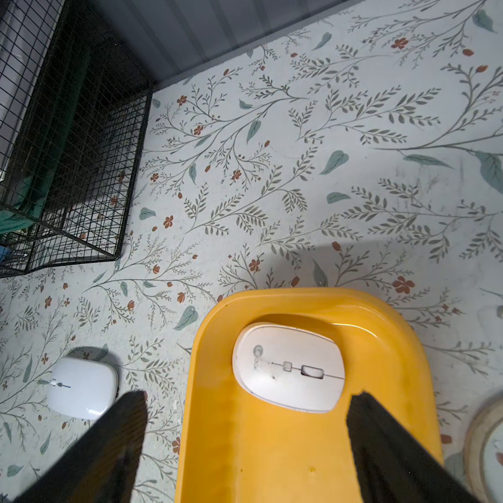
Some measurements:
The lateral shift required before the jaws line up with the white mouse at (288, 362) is 30 millimetres to the right.
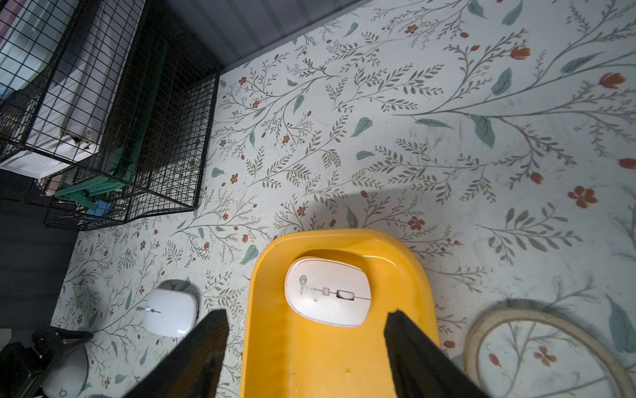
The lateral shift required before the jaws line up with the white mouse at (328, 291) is 19 millimetres to the right.
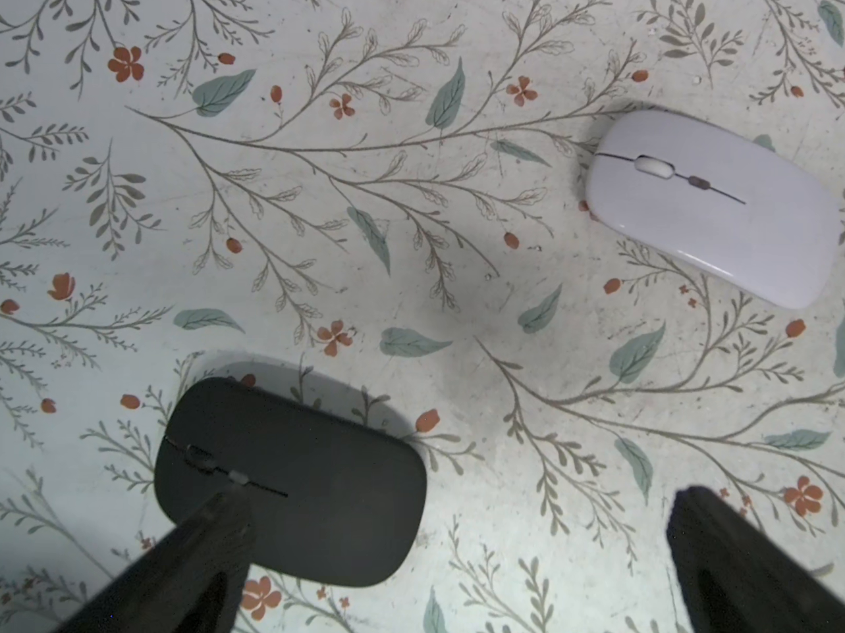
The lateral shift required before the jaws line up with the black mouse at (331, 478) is 49 millimetres to the left.
